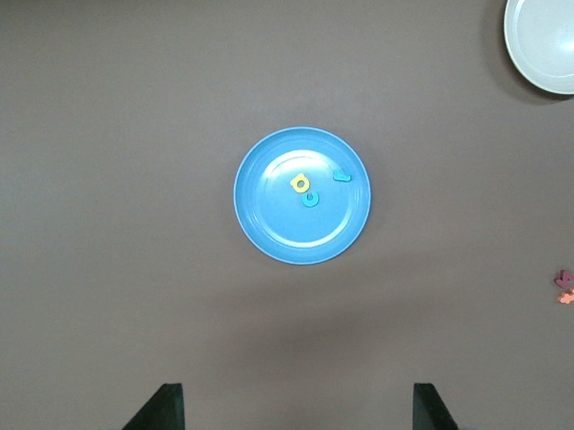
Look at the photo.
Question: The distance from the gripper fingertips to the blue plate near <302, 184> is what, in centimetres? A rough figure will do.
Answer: roughly 43 centimetres

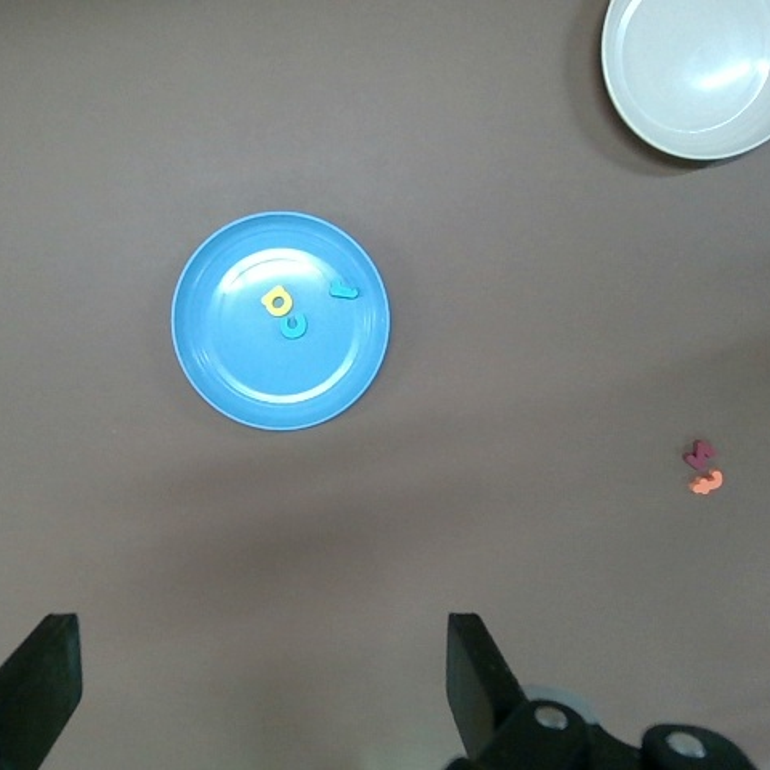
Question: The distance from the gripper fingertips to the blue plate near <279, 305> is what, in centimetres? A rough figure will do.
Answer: roughly 43 centimetres

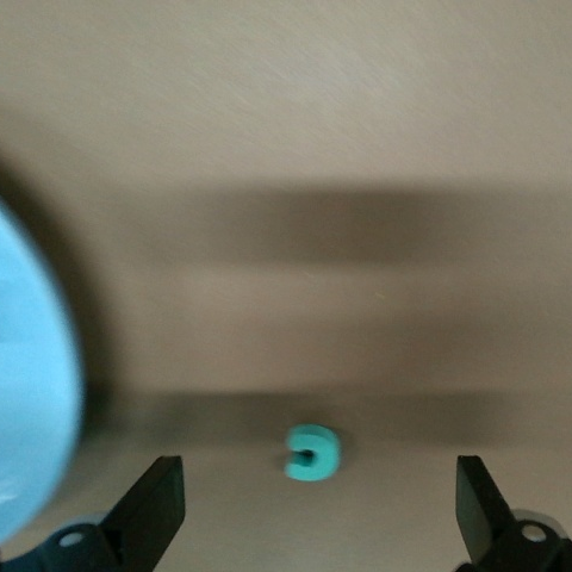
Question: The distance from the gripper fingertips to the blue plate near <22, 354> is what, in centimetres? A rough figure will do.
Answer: roughly 12 centimetres

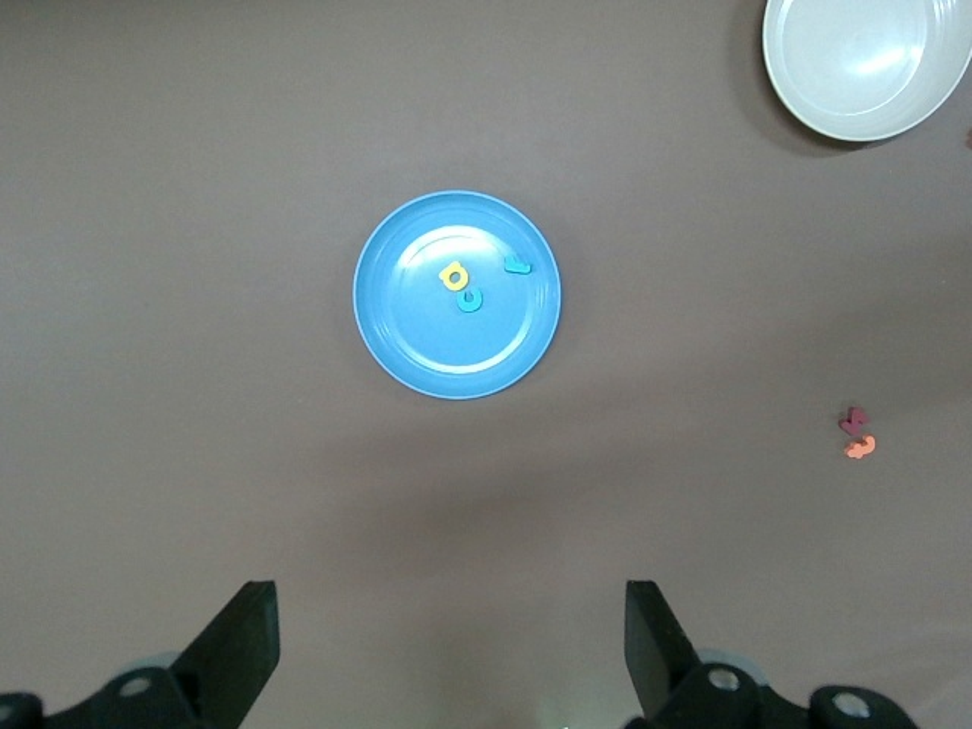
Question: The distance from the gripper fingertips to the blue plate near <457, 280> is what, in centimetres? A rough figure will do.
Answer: roughly 43 centimetres

